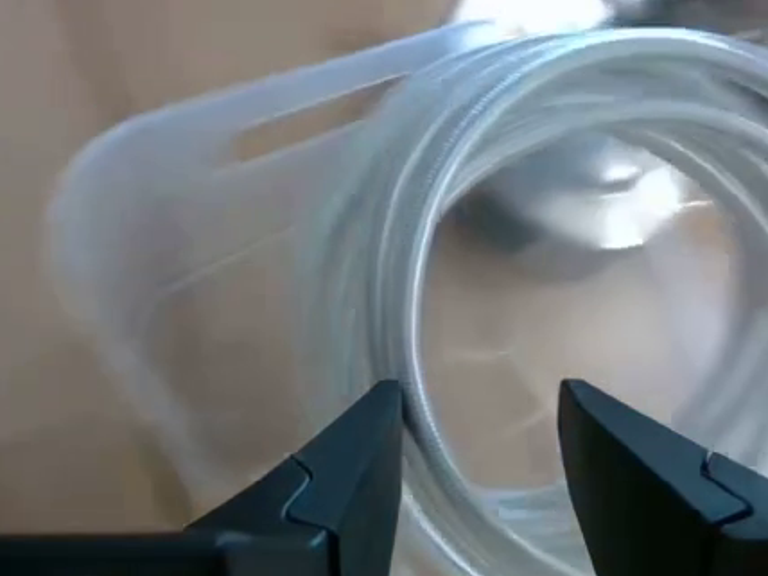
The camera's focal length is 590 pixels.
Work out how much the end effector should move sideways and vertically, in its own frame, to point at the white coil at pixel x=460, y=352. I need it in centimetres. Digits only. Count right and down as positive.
(-0.2, 3.6)
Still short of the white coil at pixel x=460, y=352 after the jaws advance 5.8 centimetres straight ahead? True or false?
True.
